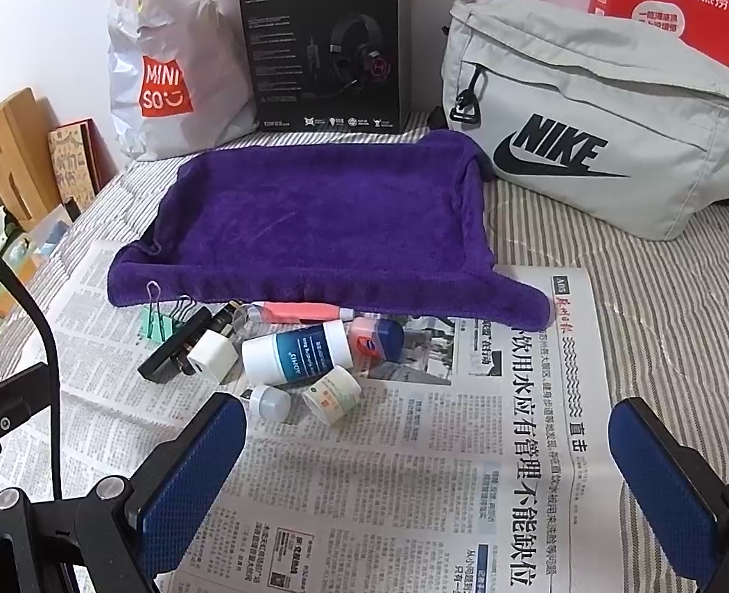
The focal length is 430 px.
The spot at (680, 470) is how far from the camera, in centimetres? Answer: Maybe 6.4 centimetres.
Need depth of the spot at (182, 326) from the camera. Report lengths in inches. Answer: The spot at (182, 326) sits about 13.4 inches away.
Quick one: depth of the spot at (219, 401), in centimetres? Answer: 10.5 centimetres from the camera.
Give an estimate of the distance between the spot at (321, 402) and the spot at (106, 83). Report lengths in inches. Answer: ~32.5 inches
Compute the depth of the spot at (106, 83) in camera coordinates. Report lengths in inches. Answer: 26.9 inches from the camera.
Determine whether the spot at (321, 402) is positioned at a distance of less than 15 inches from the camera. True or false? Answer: True.
